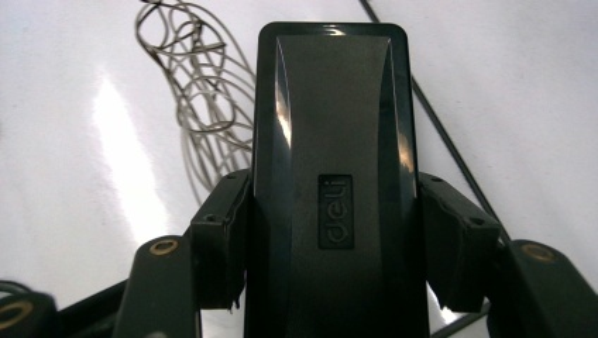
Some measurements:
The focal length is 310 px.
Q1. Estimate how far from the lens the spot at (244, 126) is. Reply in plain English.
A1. The camera is 12.4 centimeters from the spot at (244, 126).

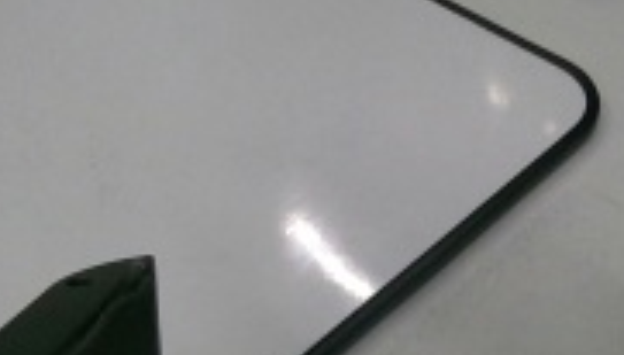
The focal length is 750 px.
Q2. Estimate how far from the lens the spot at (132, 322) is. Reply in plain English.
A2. The camera is 8.6 centimeters from the spot at (132, 322).

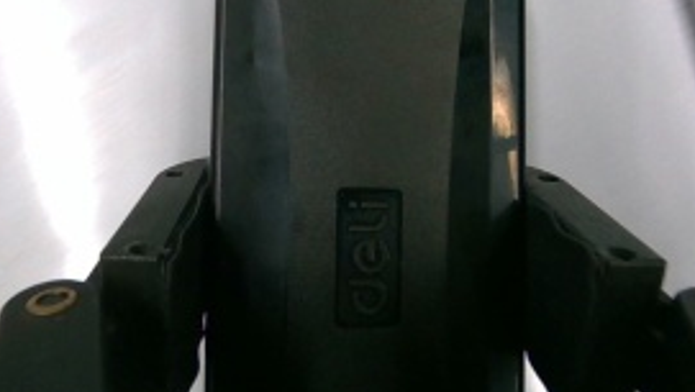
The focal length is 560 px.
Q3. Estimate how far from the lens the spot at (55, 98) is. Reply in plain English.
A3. The camera is 10.9 centimeters from the spot at (55, 98).

